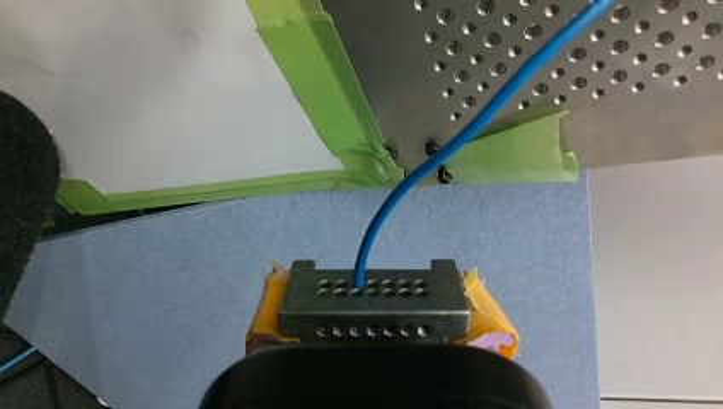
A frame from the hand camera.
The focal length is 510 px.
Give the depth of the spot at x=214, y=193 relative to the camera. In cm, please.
45.1 cm
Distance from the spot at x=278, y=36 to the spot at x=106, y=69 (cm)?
13.0 cm
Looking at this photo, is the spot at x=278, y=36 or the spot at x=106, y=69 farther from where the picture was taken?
the spot at x=106, y=69
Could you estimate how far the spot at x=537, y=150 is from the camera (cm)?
31.6 cm
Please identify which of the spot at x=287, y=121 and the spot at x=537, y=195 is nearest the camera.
the spot at x=287, y=121
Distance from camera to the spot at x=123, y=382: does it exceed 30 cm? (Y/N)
Y
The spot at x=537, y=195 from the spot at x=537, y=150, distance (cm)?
12.0 cm
